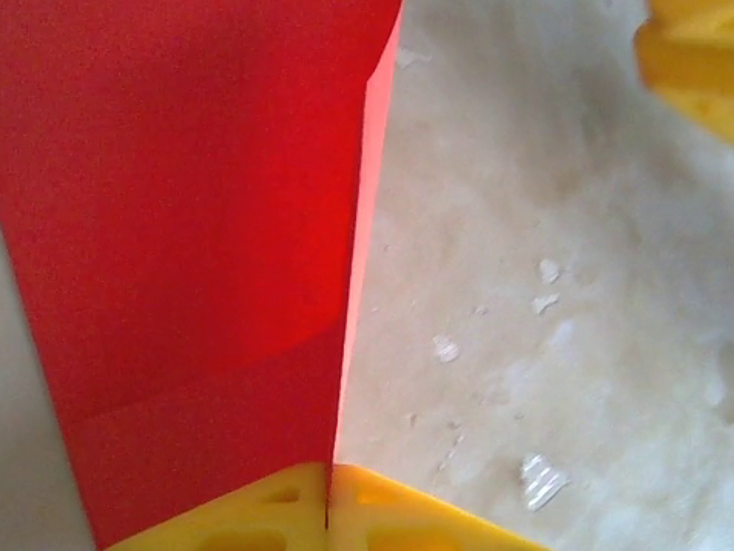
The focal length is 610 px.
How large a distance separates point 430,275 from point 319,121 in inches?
1.80

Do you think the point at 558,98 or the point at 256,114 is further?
the point at 558,98

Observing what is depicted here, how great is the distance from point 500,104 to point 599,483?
0.110 meters

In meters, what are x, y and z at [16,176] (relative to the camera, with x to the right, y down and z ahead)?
(-0.061, -0.017, 0.100)

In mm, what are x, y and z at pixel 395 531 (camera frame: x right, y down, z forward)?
(3, 30, 72)

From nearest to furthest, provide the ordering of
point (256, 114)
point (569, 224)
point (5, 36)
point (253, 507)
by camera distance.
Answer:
point (253, 507), point (5, 36), point (256, 114), point (569, 224)

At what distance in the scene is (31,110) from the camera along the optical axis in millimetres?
104

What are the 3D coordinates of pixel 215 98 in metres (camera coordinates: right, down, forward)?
(-0.032, -0.037, 0.125)

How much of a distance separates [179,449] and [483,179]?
10.8 cm

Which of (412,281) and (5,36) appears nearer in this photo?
(5,36)

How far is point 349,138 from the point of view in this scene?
5.70 inches

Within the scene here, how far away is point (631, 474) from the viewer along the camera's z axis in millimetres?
177

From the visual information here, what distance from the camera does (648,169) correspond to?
0.721 ft

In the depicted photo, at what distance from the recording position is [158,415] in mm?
105

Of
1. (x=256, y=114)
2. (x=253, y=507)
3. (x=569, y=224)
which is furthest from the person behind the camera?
(x=569, y=224)

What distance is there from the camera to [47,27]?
0.354ft

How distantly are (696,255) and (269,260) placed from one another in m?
0.171

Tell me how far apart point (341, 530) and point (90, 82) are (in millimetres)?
91

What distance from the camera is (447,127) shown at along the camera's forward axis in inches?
6.54

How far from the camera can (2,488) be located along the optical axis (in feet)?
0.295

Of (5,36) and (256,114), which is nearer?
(5,36)

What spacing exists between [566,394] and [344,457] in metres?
0.073

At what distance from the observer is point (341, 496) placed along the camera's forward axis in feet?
0.261
